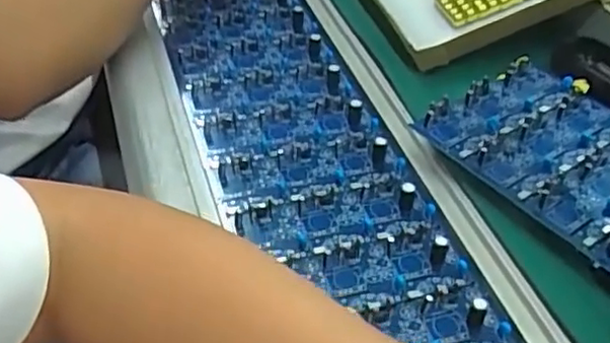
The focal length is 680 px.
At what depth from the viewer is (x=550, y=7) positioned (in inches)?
20.11

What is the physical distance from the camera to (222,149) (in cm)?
46.9

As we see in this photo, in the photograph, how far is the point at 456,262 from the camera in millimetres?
396

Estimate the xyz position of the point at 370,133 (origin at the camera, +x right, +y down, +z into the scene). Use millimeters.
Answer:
(46, -26, 475)

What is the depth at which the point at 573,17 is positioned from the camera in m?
0.517

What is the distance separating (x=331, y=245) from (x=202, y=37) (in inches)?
9.42

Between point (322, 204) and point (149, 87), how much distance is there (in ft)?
0.523

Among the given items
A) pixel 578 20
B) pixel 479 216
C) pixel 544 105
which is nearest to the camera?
pixel 479 216

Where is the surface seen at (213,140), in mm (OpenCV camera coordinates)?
(-63, -21, 478)

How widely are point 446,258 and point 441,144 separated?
7.5cm

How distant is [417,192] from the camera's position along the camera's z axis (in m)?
0.434

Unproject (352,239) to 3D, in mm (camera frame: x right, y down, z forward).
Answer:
(29, 42, 412)

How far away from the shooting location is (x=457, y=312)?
1.223 feet

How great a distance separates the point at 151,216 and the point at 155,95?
8.63 inches

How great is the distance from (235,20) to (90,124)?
0.672 feet

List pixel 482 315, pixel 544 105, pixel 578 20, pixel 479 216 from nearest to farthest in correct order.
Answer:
pixel 482 315 → pixel 479 216 → pixel 544 105 → pixel 578 20

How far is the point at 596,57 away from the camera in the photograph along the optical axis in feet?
1.681

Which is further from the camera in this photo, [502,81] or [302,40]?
[302,40]

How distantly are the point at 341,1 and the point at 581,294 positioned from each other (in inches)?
12.93

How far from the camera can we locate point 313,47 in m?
0.546

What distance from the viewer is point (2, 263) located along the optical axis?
0.825ft

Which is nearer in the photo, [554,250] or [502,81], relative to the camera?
[554,250]
